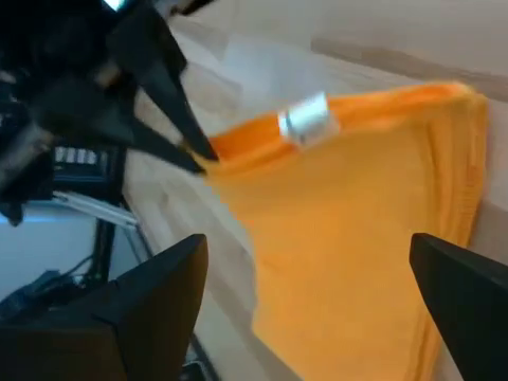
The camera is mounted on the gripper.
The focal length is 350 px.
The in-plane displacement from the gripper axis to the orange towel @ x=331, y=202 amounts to 0.7 in right and 1.2 in down.
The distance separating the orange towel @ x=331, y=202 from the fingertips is 4.7 in.
